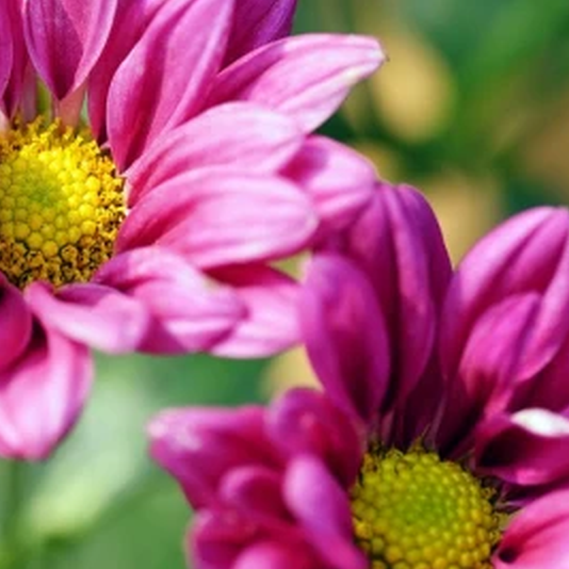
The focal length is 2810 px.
The z-distance from the camera to the surface at (429, 320) is 21.5 cm.
A string stretched from the surface at (35, 388) to the yellow disc floret seen at (45, 203) would measure 2.7 cm.
The yellow disc floret seen at (45, 203) is at a depth of 23.0 cm.
The surface at (35, 388) appears at a camera distance of 20.6 cm.
The surface at (275, 544) appears at a camera distance of 20.2 cm.
